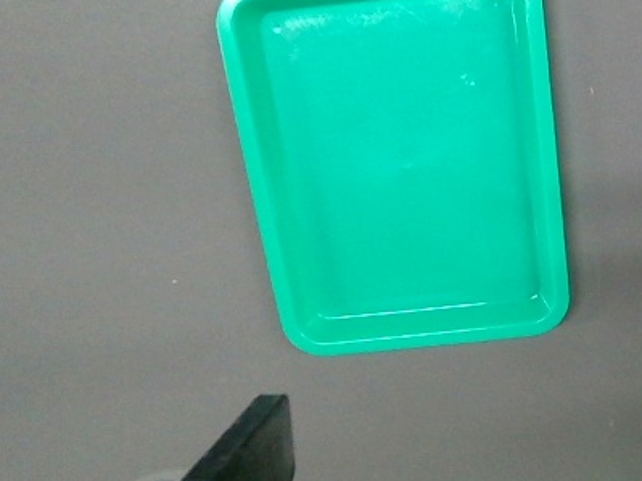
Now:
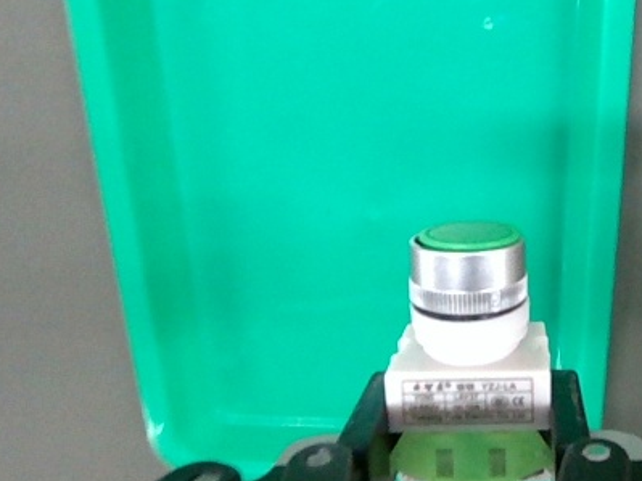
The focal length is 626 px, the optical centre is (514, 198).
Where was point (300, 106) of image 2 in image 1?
[356, 103]
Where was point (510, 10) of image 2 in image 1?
[475, 28]
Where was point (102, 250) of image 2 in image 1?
[240, 212]
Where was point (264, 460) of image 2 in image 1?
[355, 338]
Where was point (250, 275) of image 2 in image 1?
[334, 216]
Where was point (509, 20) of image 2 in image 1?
[475, 34]
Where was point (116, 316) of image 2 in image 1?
[251, 255]
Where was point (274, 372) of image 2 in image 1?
[355, 281]
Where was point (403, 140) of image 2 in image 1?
[420, 116]
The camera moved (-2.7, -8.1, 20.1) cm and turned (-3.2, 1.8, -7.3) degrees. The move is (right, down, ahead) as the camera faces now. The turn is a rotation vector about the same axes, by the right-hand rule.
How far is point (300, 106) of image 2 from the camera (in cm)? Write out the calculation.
In image 1: (356, 103)
Lens distortion: small
With the camera's turn undone = (356, 103) rotated by (3.2, -1.8, 7.3) degrees = (349, 45)
Parallax in y = 45 - 106 = -61 px
Pixels from centre = 45 - 198 = -153 px
Depth = (focal length · move down - pixels from centre · move ahead) / parallax = (626 · (-8.1) - (-153) · 20.1) / (-61) = (-5070.6 - (-3075.3)) / (-61) = -1995.3 / (-61) = 32.7 cm
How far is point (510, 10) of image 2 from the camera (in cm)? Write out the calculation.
In image 1: (475, 28)
Lens distortion: small
With the camera's turn undone = (475, 28) rotated by (3.2, -1.8, 7.3) degrees = (479, -15)
Parallax in x = 479 - 510 = -31 px
Pixels from centre = 479 - 514 = -35 px
Depth = (focal length · move right - pixels from centre · move ahead) / parallax = (626 · (-2.7) - (-35) · 20.1) / (-31) = (-1690.2 - (-703.5)) / (-31) = -986.7 / (-31) = 31.8 cm
